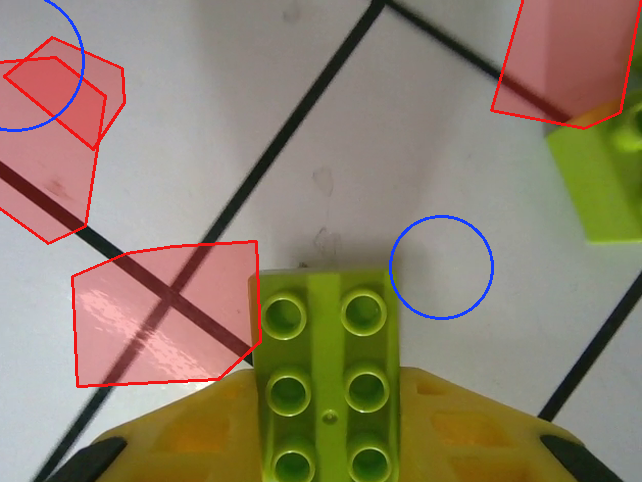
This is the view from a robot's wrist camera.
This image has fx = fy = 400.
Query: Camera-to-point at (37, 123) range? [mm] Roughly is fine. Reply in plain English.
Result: The point at (37, 123) has a depth from the camera of 113 millimeters.
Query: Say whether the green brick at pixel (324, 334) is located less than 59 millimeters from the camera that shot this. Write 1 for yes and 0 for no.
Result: 0
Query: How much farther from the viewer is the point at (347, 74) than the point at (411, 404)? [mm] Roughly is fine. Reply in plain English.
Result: Measured from the camera, the point at (347, 74) sits behind the point at (411, 404) by 41 millimeters.
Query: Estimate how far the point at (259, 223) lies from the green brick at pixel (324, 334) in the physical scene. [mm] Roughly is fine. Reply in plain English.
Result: distance from the green brick at pixel (324, 334) to the point at (259, 223) is roughly 43 millimeters
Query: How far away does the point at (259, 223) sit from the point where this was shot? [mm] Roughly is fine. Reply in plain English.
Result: Relative to the camera, the point at (259, 223) sits at a depth of 109 millimeters.
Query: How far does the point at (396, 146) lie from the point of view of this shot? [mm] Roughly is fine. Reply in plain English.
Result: From the lens, the point at (396, 146) is about 108 millimeters away.
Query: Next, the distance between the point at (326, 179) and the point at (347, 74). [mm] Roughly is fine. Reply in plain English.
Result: Taking depth into account, the point at (326, 179) and the point at (347, 74) are 29 millimeters apart.
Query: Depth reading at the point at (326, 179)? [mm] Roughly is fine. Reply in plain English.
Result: Along the camera's viewing axis, the point at (326, 179) is 109 millimeters out.
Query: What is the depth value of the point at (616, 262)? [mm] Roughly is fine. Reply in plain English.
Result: The estimated depth of the point at (616, 262) from the camera is 105 millimeters.
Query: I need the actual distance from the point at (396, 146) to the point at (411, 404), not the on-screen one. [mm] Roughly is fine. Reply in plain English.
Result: The point at (396, 146) and the point at (411, 404) are 67 millimeters apart.
